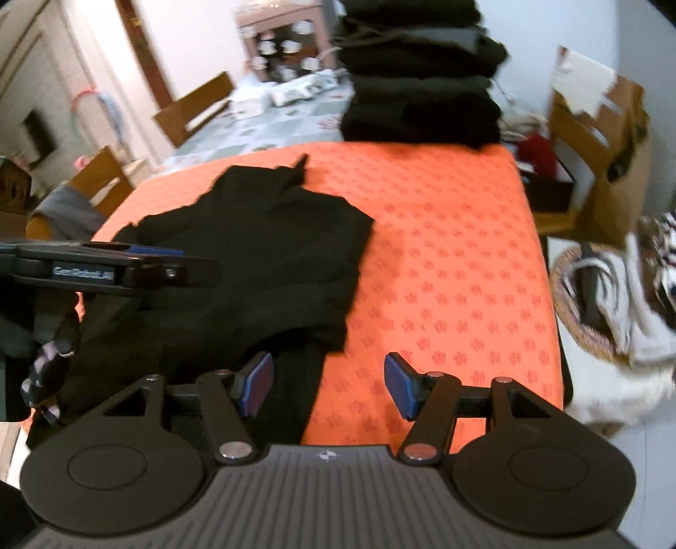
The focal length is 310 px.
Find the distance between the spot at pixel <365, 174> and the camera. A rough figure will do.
432 millimetres
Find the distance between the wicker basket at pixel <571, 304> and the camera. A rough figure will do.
556 millimetres
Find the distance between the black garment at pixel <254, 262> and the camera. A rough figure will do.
339 millimetres
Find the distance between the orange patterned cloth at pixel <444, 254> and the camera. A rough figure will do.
309 millimetres
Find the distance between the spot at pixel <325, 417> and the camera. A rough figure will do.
228 millimetres
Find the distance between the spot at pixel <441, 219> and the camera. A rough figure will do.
338 millimetres
